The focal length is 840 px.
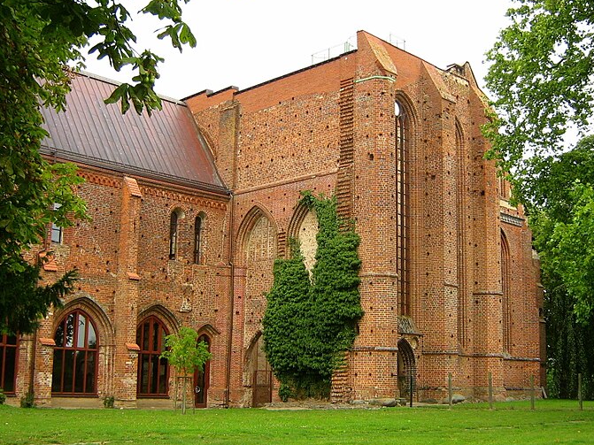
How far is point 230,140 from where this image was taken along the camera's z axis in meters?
35.5

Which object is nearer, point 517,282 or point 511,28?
point 511,28

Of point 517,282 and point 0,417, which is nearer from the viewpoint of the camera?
point 0,417

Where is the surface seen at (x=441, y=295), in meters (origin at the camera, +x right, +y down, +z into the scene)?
(5.43, 2.76, 31.36)

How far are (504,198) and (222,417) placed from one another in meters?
24.1

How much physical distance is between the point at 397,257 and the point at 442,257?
6.23 feet

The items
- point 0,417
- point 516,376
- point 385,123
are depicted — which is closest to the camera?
point 0,417

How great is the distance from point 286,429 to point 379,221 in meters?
12.3

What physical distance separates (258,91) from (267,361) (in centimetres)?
1116

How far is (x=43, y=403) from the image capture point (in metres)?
27.6

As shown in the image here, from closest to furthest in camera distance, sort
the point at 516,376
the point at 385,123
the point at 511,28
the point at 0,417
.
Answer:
the point at 0,417 → the point at 511,28 → the point at 385,123 → the point at 516,376

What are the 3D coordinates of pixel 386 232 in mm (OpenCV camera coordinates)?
(3100, 337, 28964)

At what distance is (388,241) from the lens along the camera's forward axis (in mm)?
28946

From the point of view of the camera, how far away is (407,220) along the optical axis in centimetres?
3237

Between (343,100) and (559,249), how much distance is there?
39.9 feet

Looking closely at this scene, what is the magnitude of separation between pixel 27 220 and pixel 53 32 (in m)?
3.59

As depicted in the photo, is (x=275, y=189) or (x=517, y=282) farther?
(x=517, y=282)

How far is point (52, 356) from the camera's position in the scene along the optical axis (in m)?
28.3

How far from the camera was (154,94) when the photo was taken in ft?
23.5

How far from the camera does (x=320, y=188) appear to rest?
31.3 metres

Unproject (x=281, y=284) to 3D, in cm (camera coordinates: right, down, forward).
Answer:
(-60, 233, 3144)

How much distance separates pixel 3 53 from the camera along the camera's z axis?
8.07 metres

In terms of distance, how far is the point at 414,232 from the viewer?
3217cm
